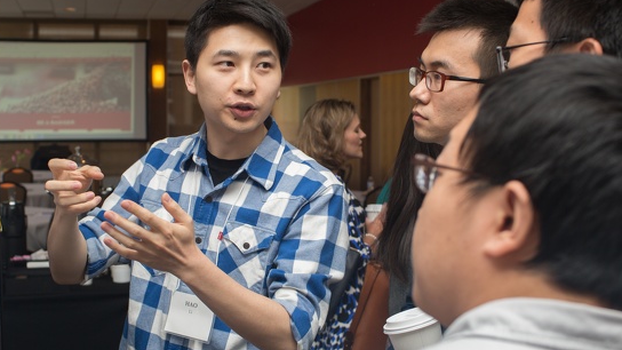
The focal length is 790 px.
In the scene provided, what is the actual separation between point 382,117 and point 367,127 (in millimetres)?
613

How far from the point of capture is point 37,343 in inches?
113

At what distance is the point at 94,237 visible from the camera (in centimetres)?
163

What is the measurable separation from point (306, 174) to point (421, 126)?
26cm

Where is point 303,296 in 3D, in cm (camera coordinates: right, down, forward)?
(-1, 21, 139)

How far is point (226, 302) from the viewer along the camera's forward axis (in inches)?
49.2

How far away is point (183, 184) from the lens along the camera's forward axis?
1619 millimetres

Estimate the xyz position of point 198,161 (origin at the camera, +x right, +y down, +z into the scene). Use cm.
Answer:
(-23, -3, 161)

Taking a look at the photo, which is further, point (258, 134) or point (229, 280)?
point (258, 134)

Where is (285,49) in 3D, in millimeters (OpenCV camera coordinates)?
(-54, -264, 1654)

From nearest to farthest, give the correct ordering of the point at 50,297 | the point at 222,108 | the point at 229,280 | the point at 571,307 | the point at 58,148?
the point at 571,307
the point at 229,280
the point at 222,108
the point at 50,297
the point at 58,148

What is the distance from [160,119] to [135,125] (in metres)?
0.42

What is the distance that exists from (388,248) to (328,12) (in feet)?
28.0

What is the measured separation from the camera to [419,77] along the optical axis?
1.70 meters

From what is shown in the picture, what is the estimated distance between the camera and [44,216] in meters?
5.52

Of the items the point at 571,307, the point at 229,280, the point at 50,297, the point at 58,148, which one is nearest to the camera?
the point at 571,307

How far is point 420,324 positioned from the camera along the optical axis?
51.3 inches

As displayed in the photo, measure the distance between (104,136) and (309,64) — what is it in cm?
358

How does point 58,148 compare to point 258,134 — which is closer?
point 258,134

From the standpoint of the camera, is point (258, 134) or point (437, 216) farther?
point (258, 134)

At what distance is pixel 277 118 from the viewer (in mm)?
12108

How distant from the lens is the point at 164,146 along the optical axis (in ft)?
5.63

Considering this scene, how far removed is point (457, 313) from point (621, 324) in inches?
5.8
